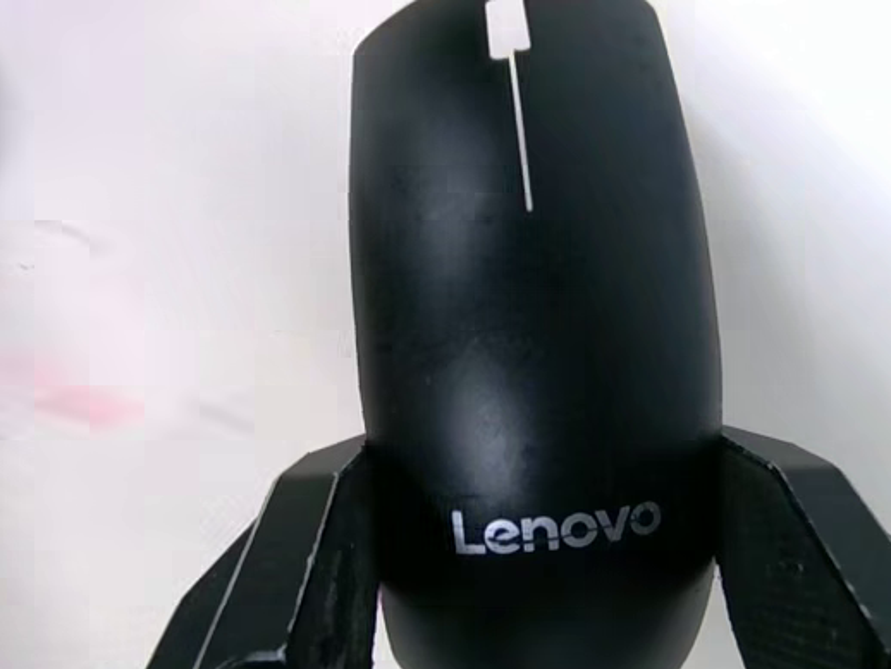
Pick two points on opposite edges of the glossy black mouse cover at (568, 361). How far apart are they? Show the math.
Physical size ≈ 5.0 cm
Edge pixels: (360, 377), (718, 350)
Size in the image = sqrt((718 - 360)^2 + (377 - 350)^2) = 359 px
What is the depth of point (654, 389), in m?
0.09
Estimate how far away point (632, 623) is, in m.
0.08
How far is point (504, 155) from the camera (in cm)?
8.6
